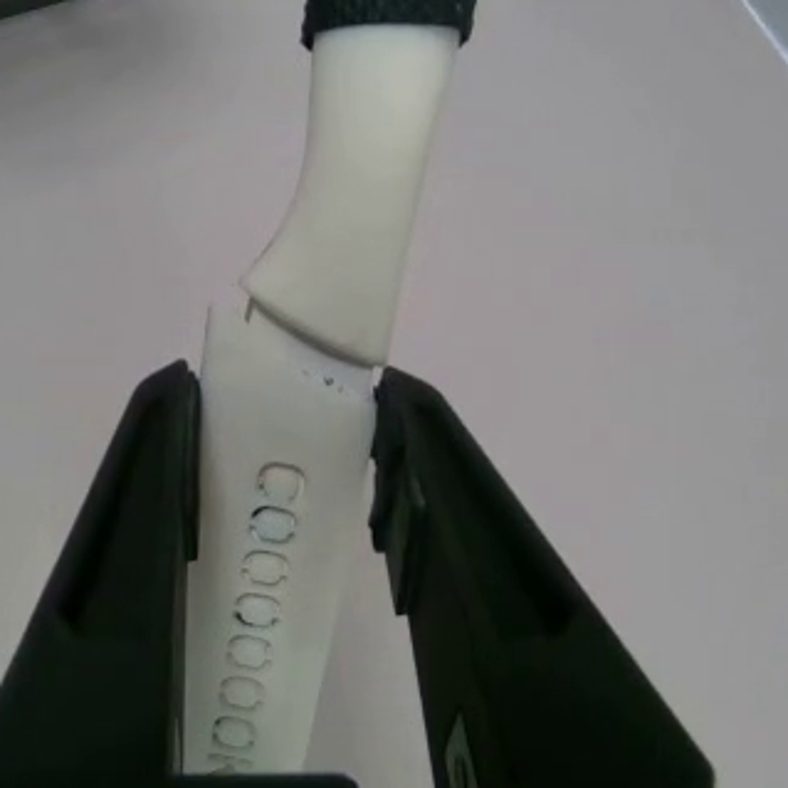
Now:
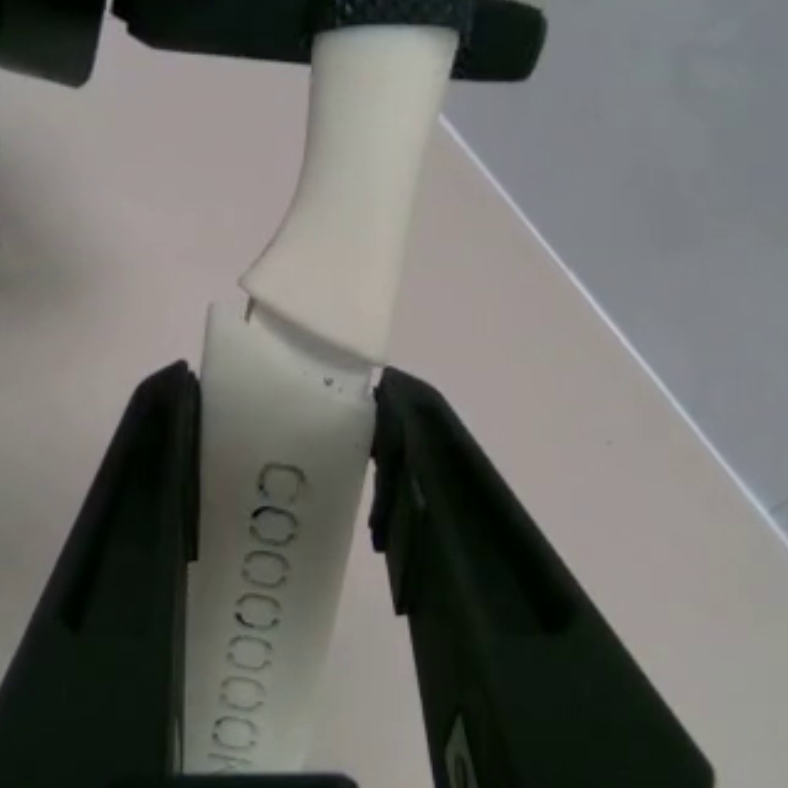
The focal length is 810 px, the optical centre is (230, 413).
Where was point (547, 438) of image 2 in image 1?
[739, 252]
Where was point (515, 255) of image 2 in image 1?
[710, 30]
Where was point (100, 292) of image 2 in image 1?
[212, 53]
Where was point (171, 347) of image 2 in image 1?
[298, 121]
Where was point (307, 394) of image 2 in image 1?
moved
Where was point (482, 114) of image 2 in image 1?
out of view
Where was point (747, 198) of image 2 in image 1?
out of view
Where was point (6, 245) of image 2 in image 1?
out of view
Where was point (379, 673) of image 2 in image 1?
[535, 510]
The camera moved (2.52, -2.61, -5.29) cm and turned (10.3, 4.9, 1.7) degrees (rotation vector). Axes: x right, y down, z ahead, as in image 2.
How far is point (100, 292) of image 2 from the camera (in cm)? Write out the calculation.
Match in image 1: (212, 53)
Lens distortion: small
Without the rotation = (212, 53) rotated by (-10.3, -4.9, -1.7) degrees = (137, 216)
Shift in y = 216 - 292 = -76 px
Pixels from centre = 216 - 413 = -197 px
Depth = (focal length × move down - pixels from centre × move ahead) / shift = (810 × (-2.61) - (-197) × (-5.29)) / (-76) = (-2114.1 - 1042.13) / (-76) = -3156.23 / (-76) = 41.5 cm
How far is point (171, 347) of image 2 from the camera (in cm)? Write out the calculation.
Match in image 1: (298, 121)
Lens distortion: small
Without the rotation = (298, 121) rotated by (-10.3, -4.9, -1.7) degrees = (221, 277)
Shift in y = 277 - 347 = -70 px
Pixels from centre = 277 - 413 = -136 px
Depth = (focal length × move down - pixels from centre × move ahead) / shift = (810 × (-2.61) - (-136) × (-5.29)) / (-70) = (-2114.1 - 719.44) / (-70) = -2833.54 / (-70) = 40.5 cm
